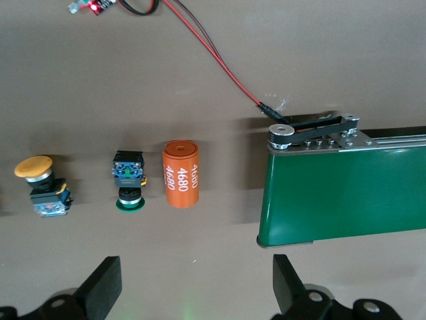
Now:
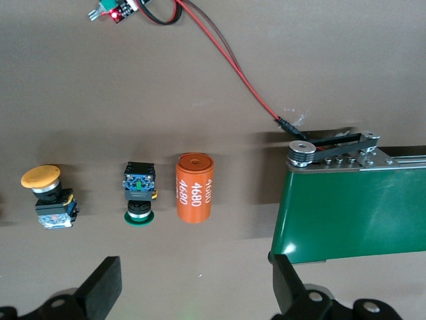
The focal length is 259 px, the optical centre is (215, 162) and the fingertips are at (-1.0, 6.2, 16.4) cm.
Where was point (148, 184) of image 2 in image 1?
[136, 171]
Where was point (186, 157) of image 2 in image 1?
[172, 144]
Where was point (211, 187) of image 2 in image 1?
[197, 173]
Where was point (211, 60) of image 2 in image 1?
[191, 48]
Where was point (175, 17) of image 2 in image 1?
[153, 7]
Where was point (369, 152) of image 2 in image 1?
[350, 134]
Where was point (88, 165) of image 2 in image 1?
[79, 155]
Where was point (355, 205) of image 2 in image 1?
[337, 185]
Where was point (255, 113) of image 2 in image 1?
[237, 99]
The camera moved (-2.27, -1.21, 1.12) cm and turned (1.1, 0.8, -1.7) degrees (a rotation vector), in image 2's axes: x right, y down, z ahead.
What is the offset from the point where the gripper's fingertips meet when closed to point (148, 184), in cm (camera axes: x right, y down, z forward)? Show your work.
Same point in image 1: (136, 171)
Lens distortion: small
Corrected for the turn = (136, 171) rotated by (-1.1, -0.8, 1.7) degrees = (132, 174)
Shift in x = 132 - 148 = -16 px
Pixels from centre = 132 - 215 = -83 px
Depth = (focal length · move right - pixels from centre · move ahead) / shift = (259 · (-2.27) - (-83) · 1.12) / (-16) = (-587.93 - (-92.96)) / (-16) = -494.97 / (-16) = 30.9 cm
Right of the camera = (x - centre x) · depth / focal length = (148 - 215) · 30.9 / 259 = -8.0 cm
Down from the camera = (y - centre y) · depth / focal length = (184 - 162) · 30.9 / 259 = 2.6 cm
Offset = (right, down, depth) - fingertips = (-8.0, 2.6, 30.9) - (-1.0, 6.2, 16.4) = (-7.0, -3.6, 14.5) cm
Between the fingers? no
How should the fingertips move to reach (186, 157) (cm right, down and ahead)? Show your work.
Same point in image 1: (172, 144)
Lens distortion: small
Corrected for the turn = (172, 144) rotated by (-1.1, -0.8, 1.7) degrees = (169, 148)
Shift in x = 169 - 186 = -17 px
Pixels from centre = 169 - 215 = -46 px
Depth = (focal length · move right - pixels from centre · move ahead) / shift = (259 · (-2.27) - (-46) · 1.12) / (-17) = (-587.93 - (-51.52)) / (-17) = -536.41 / (-17) = 31.6 cm
Right of the camera = (x - centre x) · depth / focal length = (186 - 215) · 31.6 / 259 = -3.5 cm
Down from the camera = (y - centre y) · depth / focal length = (157 - 162) · 31.6 / 259 = -0.6 cm
Offset = (right, down, depth) - fingertips = (-3.5, -0.6, 31.6) - (-1.0, 6.2, 16.4) = (-2.5, -6.8, 15.2) cm
Between the fingers? no
